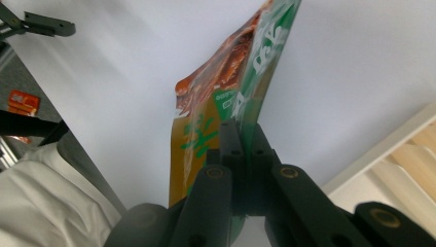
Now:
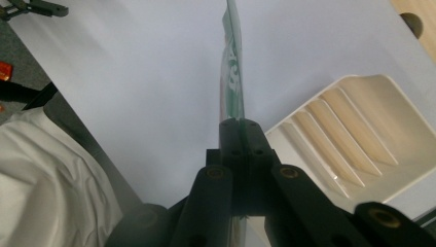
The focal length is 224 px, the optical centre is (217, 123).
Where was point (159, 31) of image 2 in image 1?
[188, 45]
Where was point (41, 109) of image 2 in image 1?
[55, 145]
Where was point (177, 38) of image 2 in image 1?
[211, 52]
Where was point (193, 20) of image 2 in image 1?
[232, 27]
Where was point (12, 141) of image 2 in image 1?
[19, 187]
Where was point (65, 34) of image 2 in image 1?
[75, 58]
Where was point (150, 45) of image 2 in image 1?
[177, 64]
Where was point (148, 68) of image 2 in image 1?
[175, 93]
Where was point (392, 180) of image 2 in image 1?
out of view
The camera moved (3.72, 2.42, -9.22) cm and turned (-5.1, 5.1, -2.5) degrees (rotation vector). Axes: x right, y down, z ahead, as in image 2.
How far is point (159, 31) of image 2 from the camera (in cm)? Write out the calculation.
In image 1: (188, 45)
Lens distortion: small
With the camera's turn undone = (188, 45) rotated by (5.1, -5.1, 2.5) degrees = (170, 19)
Parallax in y = 19 - 31 = -12 px
Pixels from centre = 19 - 123 = -104 px
Depth = (focal length × move down - pixels from centre × move ahead) / parallax = (224 × 2.42 - (-104) × (-9.22)) / (-12) = (542.08 - 958.88) / (-12) = -416.8 / (-12) = 34.7 cm
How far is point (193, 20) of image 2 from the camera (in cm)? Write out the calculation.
In image 1: (232, 27)
Lens distortion: small
With the camera's turn undone = (232, 27) rotated by (5.1, -5.1, 2.5) degrees = (217, 3)
Parallax in x = 217 - 193 = 24 px
Pixels from centre = 217 - 217 = 0 px
Depth = (focal length × move right - pixels from centre × move ahead) / parallax = (224 × 3.72 - 0 × (-9.22)) / 24 = (833.28 - 0) / 24 = 833.28 / 24 = 34.7 cm
